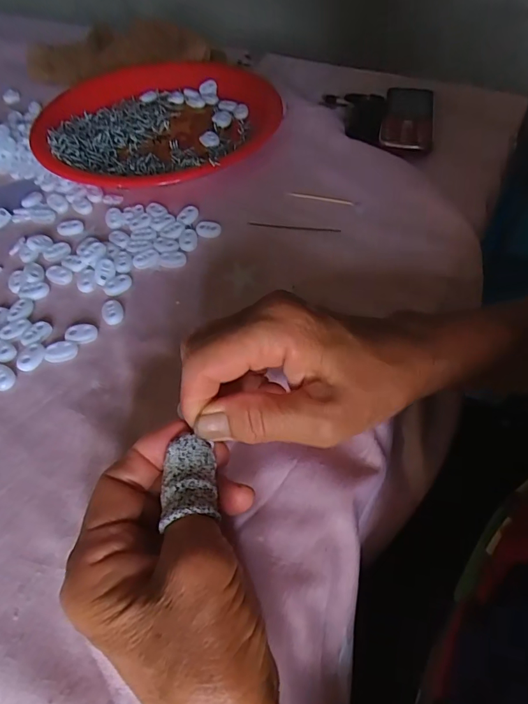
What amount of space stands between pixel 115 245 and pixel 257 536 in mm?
260

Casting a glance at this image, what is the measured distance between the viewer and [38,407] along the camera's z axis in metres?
0.28

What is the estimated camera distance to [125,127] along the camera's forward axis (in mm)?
475

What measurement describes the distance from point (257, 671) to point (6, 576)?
0.15 m

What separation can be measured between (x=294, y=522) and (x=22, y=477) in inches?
6.26

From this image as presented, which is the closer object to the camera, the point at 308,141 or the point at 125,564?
the point at 125,564

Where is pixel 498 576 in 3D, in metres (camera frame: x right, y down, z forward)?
(0.106, 0.101, 0.199)

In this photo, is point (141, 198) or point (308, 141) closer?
point (141, 198)

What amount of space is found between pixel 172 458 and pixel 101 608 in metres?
0.06

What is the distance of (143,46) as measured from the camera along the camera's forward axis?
0.54 meters

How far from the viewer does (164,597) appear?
6.24 inches

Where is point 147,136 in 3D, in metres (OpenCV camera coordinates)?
(-0.124, -0.230, 0.471)

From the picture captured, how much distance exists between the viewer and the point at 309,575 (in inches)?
8.64

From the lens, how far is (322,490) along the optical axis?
238 mm

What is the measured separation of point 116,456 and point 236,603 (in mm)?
128

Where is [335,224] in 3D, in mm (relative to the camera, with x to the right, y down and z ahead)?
(61, -110, 381)

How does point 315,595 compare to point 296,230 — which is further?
point 296,230

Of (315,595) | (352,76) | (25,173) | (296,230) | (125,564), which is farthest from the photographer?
(352,76)

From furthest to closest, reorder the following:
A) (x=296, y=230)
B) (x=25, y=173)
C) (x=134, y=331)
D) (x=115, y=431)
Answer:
(x=25, y=173) > (x=296, y=230) > (x=134, y=331) > (x=115, y=431)

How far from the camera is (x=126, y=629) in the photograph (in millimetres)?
156

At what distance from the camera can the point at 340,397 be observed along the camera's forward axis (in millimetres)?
199

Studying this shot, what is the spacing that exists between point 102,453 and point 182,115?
400 millimetres

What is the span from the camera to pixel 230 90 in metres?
0.51
